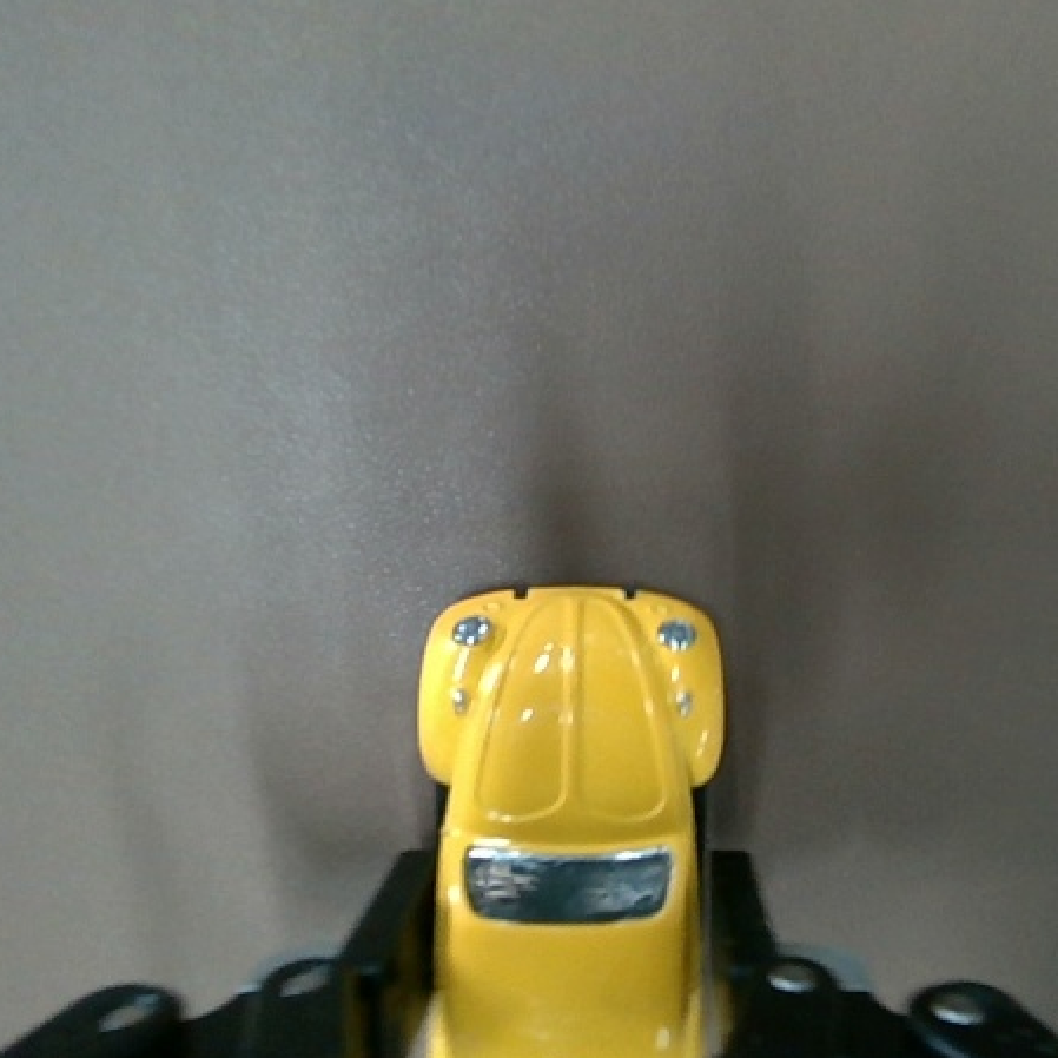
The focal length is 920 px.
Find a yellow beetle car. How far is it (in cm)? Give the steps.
Pixel: (569, 696)
Edges: (439, 847), (696, 847)
Size in pixels = 696 - 439 = 257 px
Real size: about 3.8 cm
Depth = focal length * real size / size in pixels = 920 * 3.8 / 257 = 13.6 cm
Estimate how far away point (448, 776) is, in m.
0.142
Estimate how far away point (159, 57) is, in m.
0.140
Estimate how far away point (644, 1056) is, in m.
0.129
